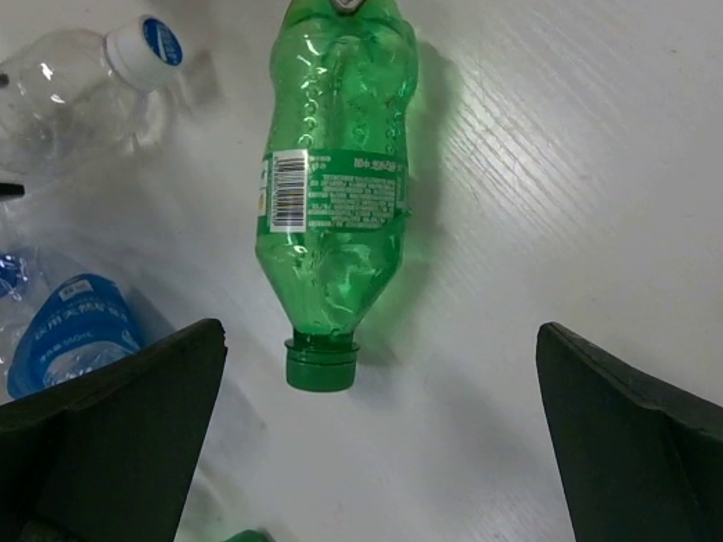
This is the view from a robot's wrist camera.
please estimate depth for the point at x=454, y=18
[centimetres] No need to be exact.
Somewhere near 24 centimetres.

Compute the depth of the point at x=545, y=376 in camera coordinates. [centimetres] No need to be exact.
Close to 14 centimetres.

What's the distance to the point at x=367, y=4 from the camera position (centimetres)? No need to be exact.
Somewhere near 21 centimetres.

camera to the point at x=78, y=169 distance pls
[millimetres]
I'd estimate 345 millimetres.

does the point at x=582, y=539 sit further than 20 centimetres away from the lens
No.

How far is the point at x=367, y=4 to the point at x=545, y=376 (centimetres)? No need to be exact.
~16 centimetres

